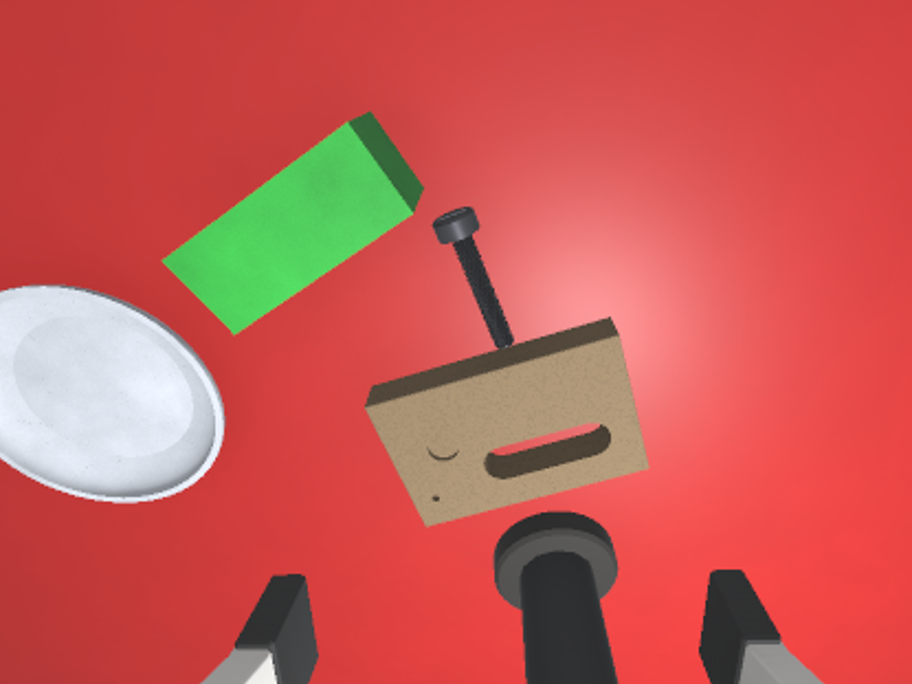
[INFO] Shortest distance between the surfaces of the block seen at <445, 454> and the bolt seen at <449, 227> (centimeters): 0.8 centimetres
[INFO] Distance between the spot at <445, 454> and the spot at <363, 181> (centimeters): 17.3 centimetres
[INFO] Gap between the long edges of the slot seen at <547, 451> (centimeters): 2.5 centimetres
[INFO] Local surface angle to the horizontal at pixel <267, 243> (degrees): 0°
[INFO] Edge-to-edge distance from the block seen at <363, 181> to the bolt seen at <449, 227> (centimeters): 1.5 centimetres
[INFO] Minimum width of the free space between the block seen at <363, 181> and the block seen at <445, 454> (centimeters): 7.7 centimetres
